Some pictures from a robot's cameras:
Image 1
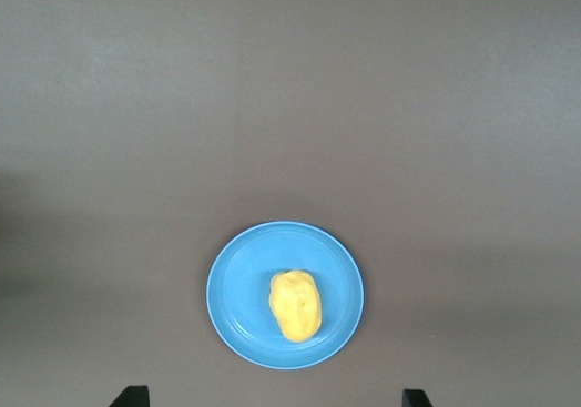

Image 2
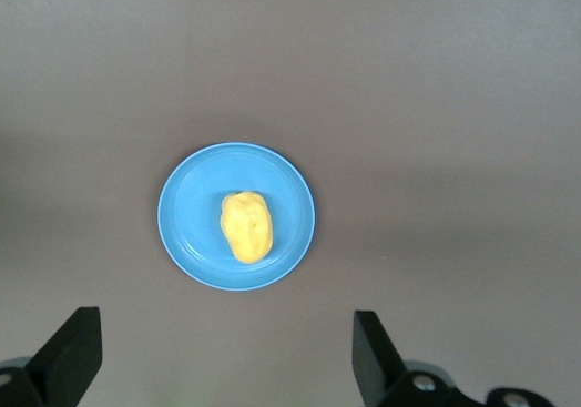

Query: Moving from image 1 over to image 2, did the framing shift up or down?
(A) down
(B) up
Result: A
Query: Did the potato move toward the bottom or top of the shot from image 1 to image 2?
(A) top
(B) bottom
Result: A
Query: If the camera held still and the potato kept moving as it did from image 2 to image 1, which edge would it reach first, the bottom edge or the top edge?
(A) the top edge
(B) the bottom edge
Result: B
